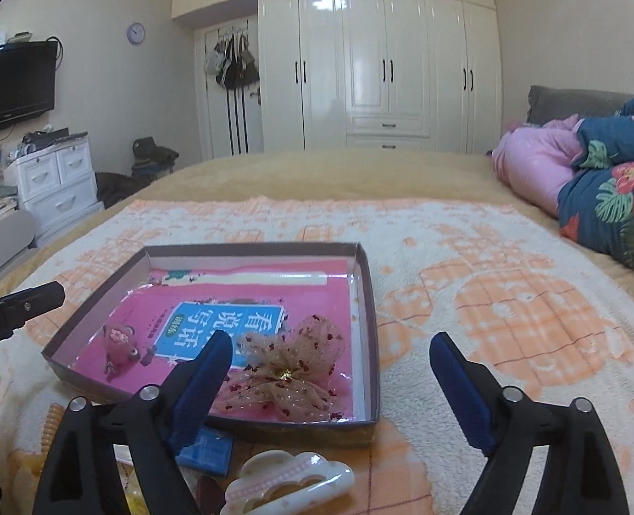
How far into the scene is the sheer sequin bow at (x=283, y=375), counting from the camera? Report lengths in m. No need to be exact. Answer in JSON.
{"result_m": 0.18}
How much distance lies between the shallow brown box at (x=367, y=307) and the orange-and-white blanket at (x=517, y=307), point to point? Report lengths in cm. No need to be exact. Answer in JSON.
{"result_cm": 17}
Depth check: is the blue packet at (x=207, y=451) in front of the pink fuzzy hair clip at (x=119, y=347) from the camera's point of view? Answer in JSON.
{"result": true}
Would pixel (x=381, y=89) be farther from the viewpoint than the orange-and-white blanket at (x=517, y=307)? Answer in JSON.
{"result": true}
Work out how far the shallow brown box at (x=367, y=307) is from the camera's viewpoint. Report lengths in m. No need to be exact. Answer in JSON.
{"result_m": 0.23}
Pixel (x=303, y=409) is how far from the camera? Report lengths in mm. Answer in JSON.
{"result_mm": 146}
